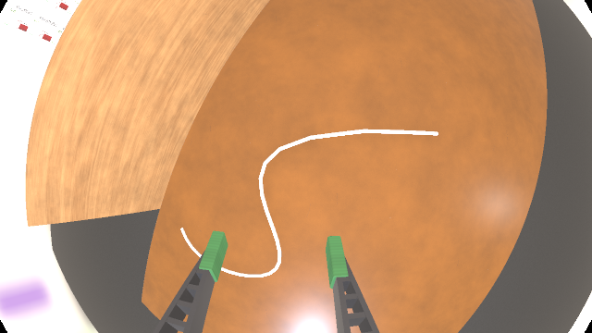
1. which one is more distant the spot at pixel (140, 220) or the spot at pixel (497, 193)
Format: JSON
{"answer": "spot at pixel (140, 220)"}
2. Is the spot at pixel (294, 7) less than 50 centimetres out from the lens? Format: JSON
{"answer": true}
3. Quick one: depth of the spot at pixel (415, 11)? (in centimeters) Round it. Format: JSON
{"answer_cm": 22}
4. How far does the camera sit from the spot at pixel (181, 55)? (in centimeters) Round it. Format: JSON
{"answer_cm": 49}
